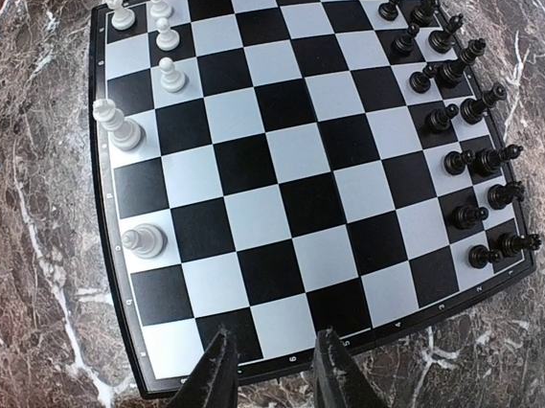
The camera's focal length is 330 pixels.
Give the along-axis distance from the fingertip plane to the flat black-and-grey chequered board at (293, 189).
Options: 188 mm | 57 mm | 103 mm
103 mm
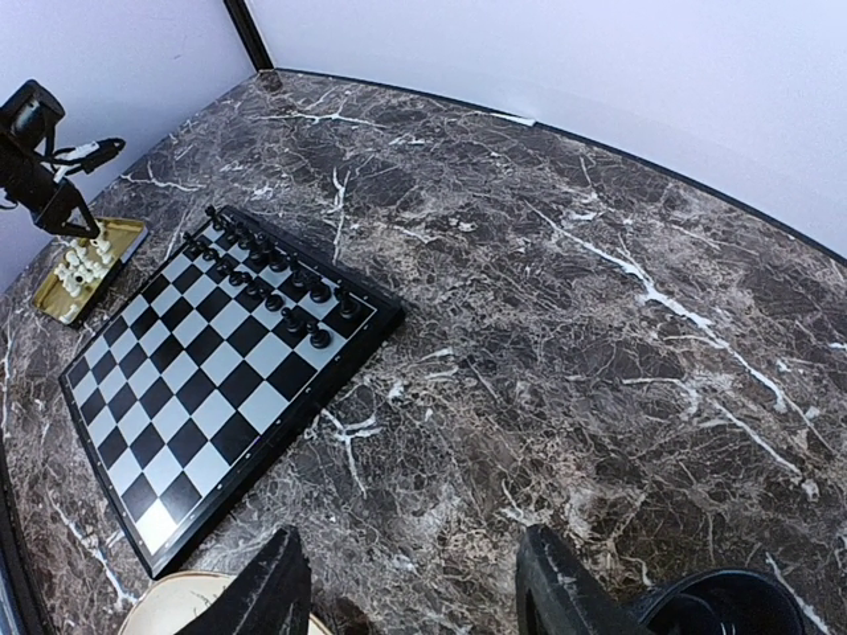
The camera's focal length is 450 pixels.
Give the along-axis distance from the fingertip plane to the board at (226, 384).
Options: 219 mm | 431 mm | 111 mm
219 mm
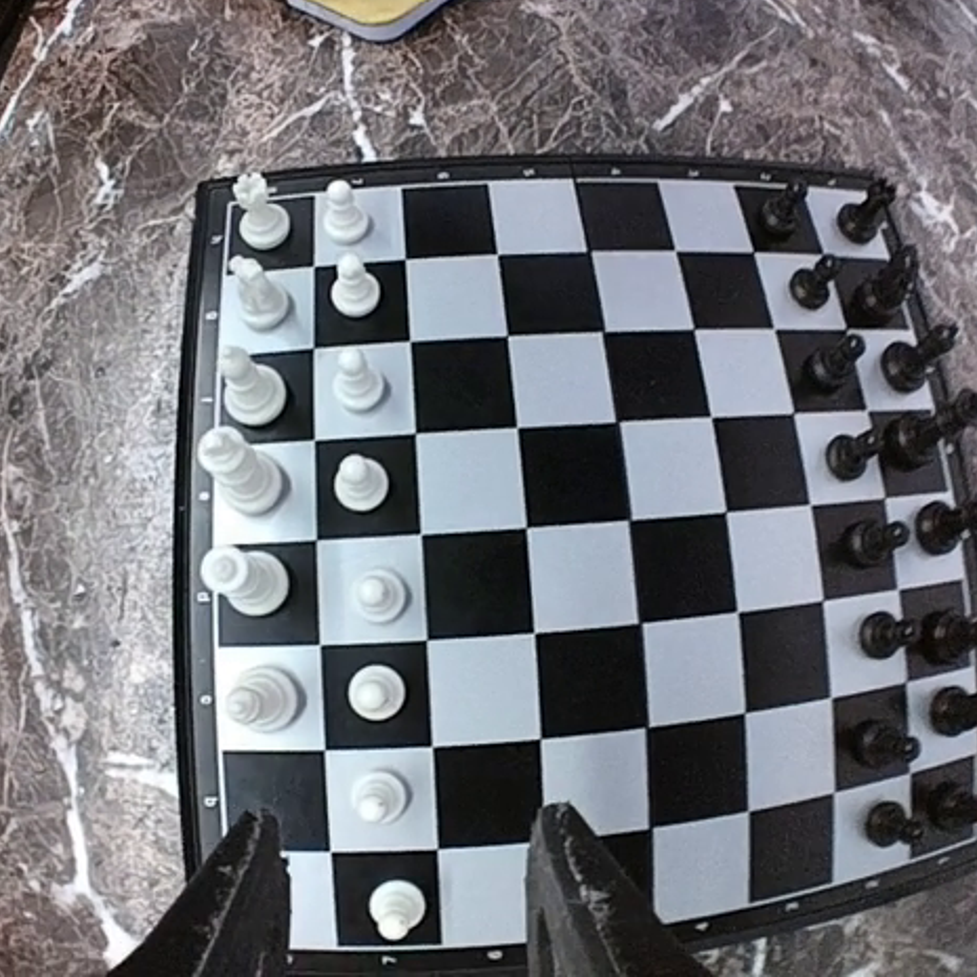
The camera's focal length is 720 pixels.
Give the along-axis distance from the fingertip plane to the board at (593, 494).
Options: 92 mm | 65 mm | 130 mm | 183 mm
130 mm
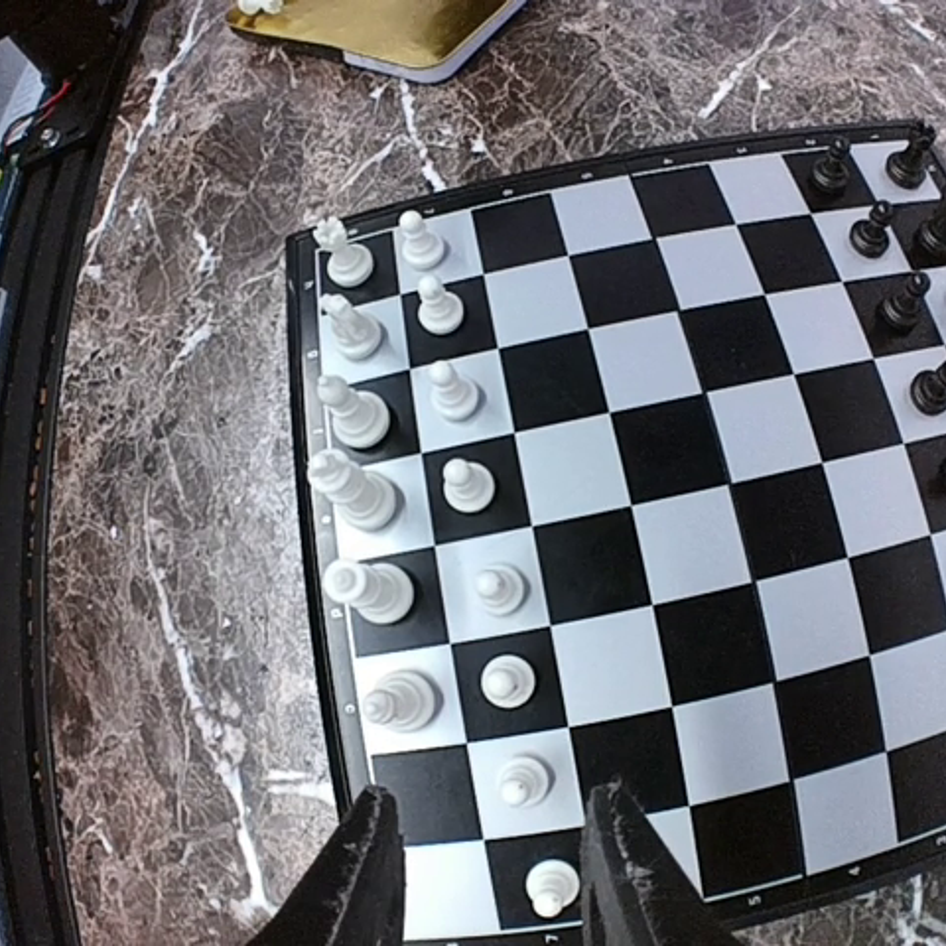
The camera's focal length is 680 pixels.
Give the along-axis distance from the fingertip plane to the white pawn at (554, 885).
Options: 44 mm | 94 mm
44 mm
